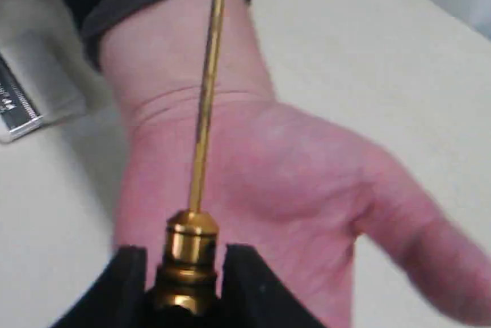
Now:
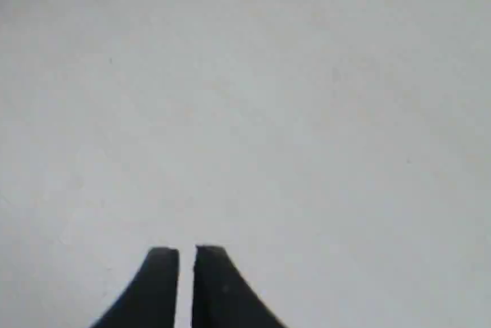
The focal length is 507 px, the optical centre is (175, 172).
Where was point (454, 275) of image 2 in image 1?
out of view
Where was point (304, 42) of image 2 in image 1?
[415, 164]
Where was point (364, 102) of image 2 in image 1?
[484, 231]
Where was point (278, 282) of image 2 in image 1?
out of view
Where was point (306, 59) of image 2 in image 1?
[418, 182]
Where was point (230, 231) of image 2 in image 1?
out of view
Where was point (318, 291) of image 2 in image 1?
out of view
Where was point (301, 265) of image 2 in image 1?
out of view
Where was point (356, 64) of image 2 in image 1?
[472, 191]
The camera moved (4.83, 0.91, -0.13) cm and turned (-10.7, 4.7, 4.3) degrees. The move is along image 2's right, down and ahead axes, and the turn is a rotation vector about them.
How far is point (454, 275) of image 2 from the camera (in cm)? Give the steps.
Match in image 1: out of view, so can't triangulate
Depth by eye ≈ 33.9 cm
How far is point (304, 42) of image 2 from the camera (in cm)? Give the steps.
Match in image 1: (415, 164)
Lens distortion: small
With the camera's turn undone = (415, 164) rotated by (10.7, -4.7, -4.3) degrees = (366, 53)
Disparity in x = 366 - 304 = 62 px
Pixels from centre = 366 - 175 = 191 px
Depth = (focal length · move right - pixels from centre · move ahead) / disparity = (507 · 4.83 - 191 · (-0.13)) / 62 = (2448.81 - (-24.83)) / 62 = 2473.64 / 62 = 39.9 cm
